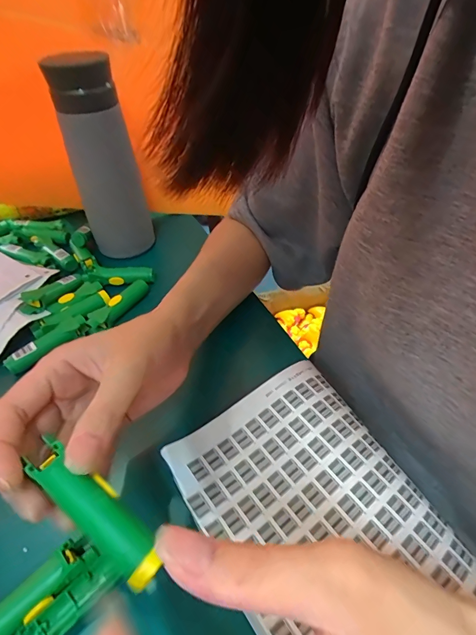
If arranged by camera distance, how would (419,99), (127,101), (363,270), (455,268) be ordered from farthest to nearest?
(127,101) > (363,270) > (455,268) > (419,99)

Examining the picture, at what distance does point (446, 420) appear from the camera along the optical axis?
22.9 centimetres

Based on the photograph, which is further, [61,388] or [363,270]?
[363,270]

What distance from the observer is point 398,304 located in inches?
8.96

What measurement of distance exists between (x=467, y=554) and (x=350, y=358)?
150mm

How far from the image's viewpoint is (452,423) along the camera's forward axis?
225 mm

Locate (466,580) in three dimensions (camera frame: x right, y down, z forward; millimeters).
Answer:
(134, 155, 215)

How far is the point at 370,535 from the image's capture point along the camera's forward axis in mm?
227

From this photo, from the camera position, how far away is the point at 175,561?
11.8 centimetres

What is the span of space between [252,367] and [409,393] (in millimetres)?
172

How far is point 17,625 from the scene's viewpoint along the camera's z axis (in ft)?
0.66

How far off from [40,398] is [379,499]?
218mm

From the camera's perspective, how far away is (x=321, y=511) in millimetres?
236

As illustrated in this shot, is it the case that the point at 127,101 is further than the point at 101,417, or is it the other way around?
the point at 127,101

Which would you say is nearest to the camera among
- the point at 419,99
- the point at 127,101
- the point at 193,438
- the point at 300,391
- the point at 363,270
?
the point at 419,99

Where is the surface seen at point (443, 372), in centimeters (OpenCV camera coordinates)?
(12.5, 3.3, 22.2)

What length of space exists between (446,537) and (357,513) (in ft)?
0.19

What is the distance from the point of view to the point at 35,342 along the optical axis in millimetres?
343

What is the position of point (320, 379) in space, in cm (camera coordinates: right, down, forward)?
(7.1, 5.3, 31.3)

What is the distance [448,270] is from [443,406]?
85mm

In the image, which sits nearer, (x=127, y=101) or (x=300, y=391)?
(x=300, y=391)

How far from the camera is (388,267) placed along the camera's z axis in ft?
0.72

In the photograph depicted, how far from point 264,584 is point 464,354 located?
16.6cm
